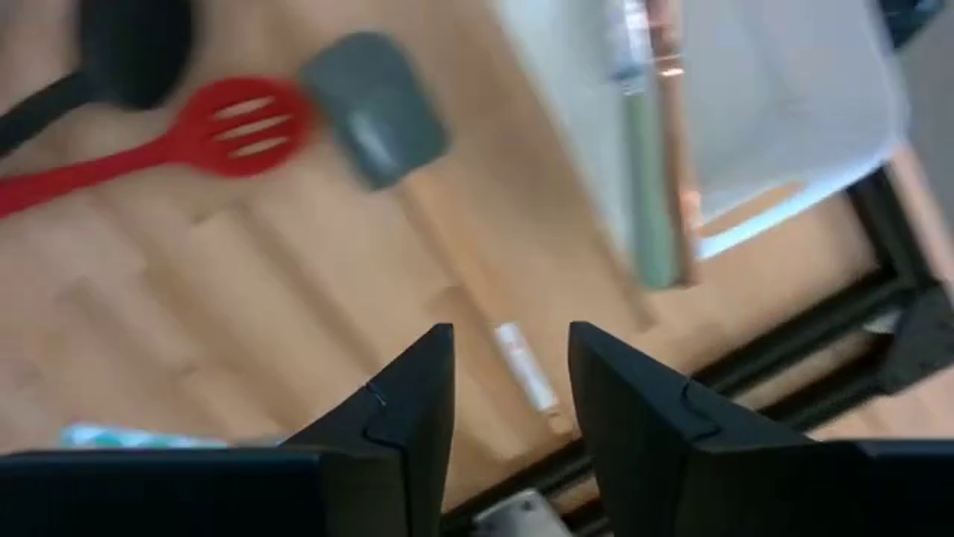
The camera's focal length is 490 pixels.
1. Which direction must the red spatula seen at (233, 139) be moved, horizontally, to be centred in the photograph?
Right
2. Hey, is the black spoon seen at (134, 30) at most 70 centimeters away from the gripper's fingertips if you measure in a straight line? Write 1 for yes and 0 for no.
1
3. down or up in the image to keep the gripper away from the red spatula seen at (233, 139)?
Down
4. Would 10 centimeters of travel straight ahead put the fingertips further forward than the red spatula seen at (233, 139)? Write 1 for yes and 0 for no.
0
